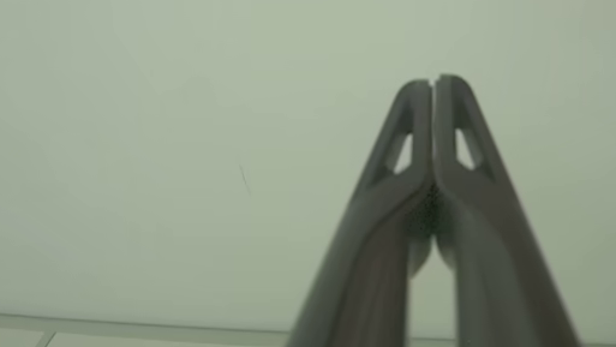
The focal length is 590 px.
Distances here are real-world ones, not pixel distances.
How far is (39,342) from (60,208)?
317 millimetres

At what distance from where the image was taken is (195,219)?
3.238ft

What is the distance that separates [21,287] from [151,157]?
0.42 m

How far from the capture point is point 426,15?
720 mm

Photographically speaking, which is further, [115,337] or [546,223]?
[115,337]

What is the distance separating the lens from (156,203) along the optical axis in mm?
983

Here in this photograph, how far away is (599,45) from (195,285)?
75.5cm

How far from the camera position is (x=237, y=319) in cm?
110.3

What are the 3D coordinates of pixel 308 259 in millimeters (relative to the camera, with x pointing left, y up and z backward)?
(-5, -139, -993)

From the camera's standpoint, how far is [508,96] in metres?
0.76

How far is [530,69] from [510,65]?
0.03 metres

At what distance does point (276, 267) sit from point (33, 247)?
41.7 centimetres

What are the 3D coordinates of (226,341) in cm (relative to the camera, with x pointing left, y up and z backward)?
(14.0, -30.1, -113.8)

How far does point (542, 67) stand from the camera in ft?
2.38

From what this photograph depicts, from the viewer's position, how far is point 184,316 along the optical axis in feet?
3.69

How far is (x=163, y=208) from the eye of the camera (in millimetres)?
987

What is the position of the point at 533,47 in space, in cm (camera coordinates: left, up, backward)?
(-28.8, 16.1, -71.4)

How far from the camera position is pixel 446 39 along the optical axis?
2.407ft

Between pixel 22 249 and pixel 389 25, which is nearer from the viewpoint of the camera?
pixel 389 25

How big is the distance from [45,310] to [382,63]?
2.642 feet
